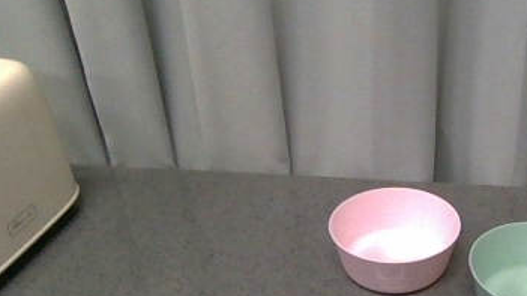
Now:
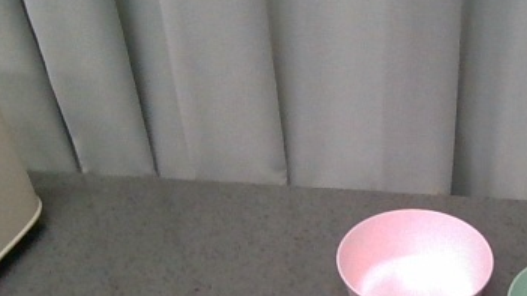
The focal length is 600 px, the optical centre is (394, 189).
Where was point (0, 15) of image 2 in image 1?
[48, 27]
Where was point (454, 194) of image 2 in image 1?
[435, 181]
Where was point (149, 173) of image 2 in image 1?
[170, 165]
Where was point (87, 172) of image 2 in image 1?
[116, 164]
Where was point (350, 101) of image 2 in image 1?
[344, 99]
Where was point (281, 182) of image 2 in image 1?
[284, 172]
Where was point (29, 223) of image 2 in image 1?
[69, 201]
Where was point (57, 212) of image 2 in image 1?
[91, 196]
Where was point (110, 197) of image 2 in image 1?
[136, 184]
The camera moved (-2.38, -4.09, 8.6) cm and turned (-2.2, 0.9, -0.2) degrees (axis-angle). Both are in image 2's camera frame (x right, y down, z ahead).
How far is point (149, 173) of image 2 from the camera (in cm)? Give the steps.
Match in image 1: (170, 165)
Lens distortion: small
Without the rotation = (170, 165) rotated by (2.2, -0.9, 0.2) degrees = (159, 141)
Disparity in y = 141 − 173 = -32 px
Pixels from centre = 141 − 189 = -48 px
Depth = (focal length × move down − pixels from centre × move ahead) / disparity = (600 × (-4.09) − (-48) × 8.6) / (-32) = (-2454 − (-412.8)) / (-32) = -2041.2 / (-32) = 63.8 cm
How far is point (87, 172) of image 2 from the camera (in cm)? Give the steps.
Match in image 1: (116, 164)
Lens distortion: small
Without the rotation = (116, 164) rotated by (2.2, -0.9, 0.2) degrees = (104, 140)
Disparity in y = 140 − 172 = -32 px
Pixels from centre = 140 − 189 = -49 px
Depth = (focal length × move down − pixels from centre × move ahead) / disparity = (600 × (-4.09) − (-49) × 8.6) / (-32) = (-2454 − (-421.4)) / (-32) = -2032.6 / (-32) = 63.5 cm
